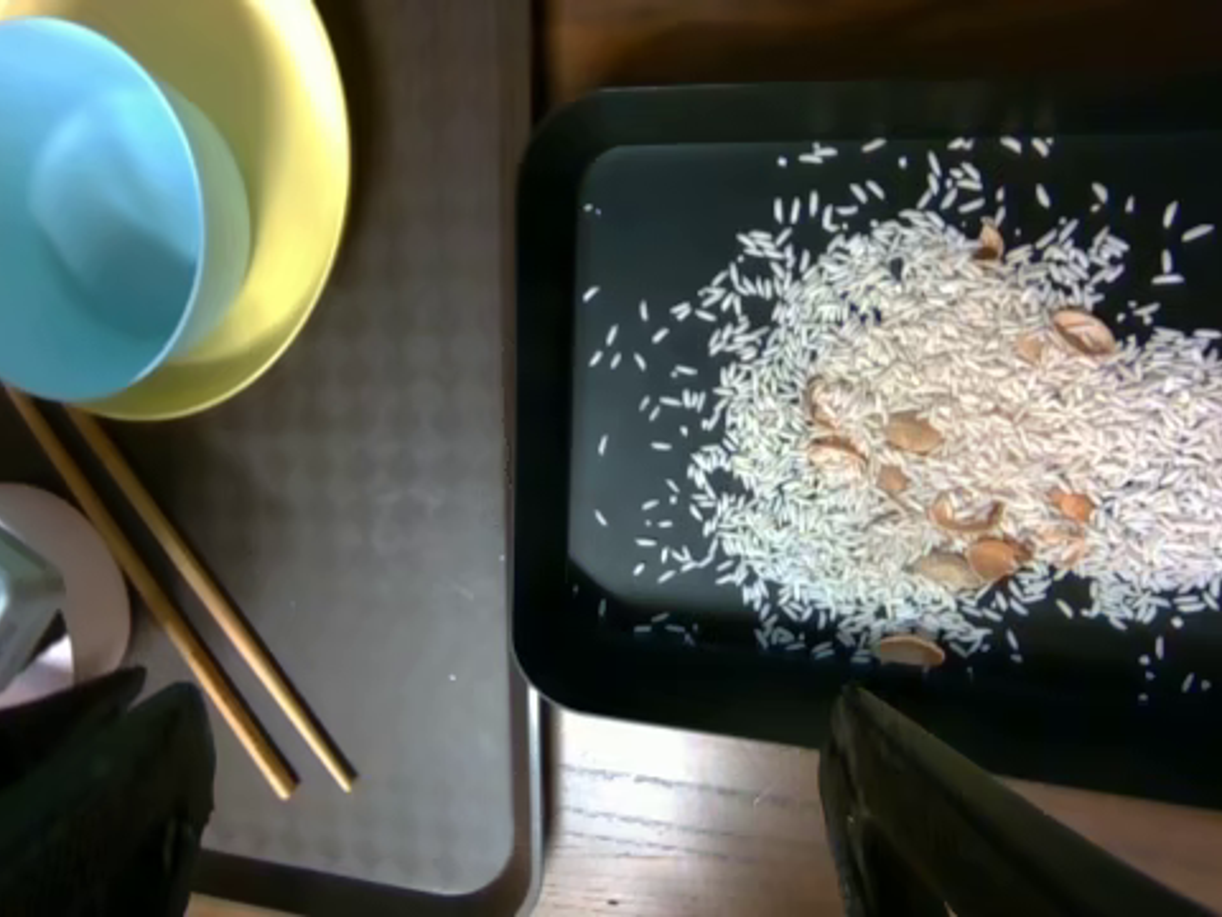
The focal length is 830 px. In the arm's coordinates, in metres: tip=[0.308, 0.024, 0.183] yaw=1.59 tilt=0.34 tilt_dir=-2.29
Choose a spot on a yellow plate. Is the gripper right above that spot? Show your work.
Yellow plate: at (240, 52)
Where the gripper would land: (655, 450)
Error right in the picture ≈ -0.145 m
Error up in the picture ≈ 0.132 m
Picture right, in the arm's axes = (cos(yaw), sin(yaw)) = (cos(1.59), sin(1.59)) = (-0.019, 1.000)
Picture up, in the arm's axes = (-sin(yaw), cos(yaw)) = (-1.000, -0.019)
Move = error right × picture right + error up × picture up = -0.145 × (-0.019, 1.000) + 0.132 × (-1.000, -0.019) = (-0.129, -0.148) m
Goal = tip + move = (0.308, 0.024) + (-0.129, -0.148) = (0.179, -0.124) m
Length of the move = √((-0.129)² + (-0.148)²) = 0.196 m
Lined up (within 0.02 m)? 0.196 ≥ 0.02, so no
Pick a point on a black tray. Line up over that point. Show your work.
Black tray: at (653, 177)
Where the gripper would land: (655, 450)
Error right in the picture ≈ -0.004 m
Error up in the picture ≈ 0.087 m
Picture right, in the arm's axes = (cos(yaw), sin(yaw)) = (cos(1.59), sin(1.59)) = (-0.019, 1.000)
Picture up, in the arm's axes = (-sin(yaw), cos(yaw)) = (-1.000, -0.019)
Move = error right × picture right + error up × picture up = -0.004 × (-0.019, 1.000) + 0.087 × (-1.000, -0.019) = (-0.087, -0.006) m
Goal = tip + move = (0.308, 0.024) + (-0.087, -0.006) = (0.221, 0.018) m
Length of the move = √((-0.087)² + (-0.006)²) = 0.087 m
Already lined up (within 0.02 m)? 0.087 ≥ 0.02, so no
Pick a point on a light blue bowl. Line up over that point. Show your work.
Light blue bowl: at (75, 202)
Where the gripper would land: (655, 450)
Error right in the picture ≈ -0.221 m
Error up in the picture ≈ 0.084 m
Picture right, in the arm's axes = (cos(yaw), sin(yaw)) = (cos(1.59), sin(1.59)) = (-0.019, 1.000)
Picture up, in the arm's axes = (-sin(yaw), cos(yaw)) = (-1.000, -0.019)
Move = error right × picture right + error up × picture up = -0.221 × (-0.019, 1.000) + 0.084 × (-1.000, -0.019) = (-0.080, -0.223) m
Goal = tip + move = (0.308, 0.024) + (-0.080, -0.223) = (0.228, -0.199) m
Length of the move = √((-0.080)² + (-0.223)²) = 0.237 m
Already lined up (within 0.02 m)? 0.237 ≥ 0.02, so no
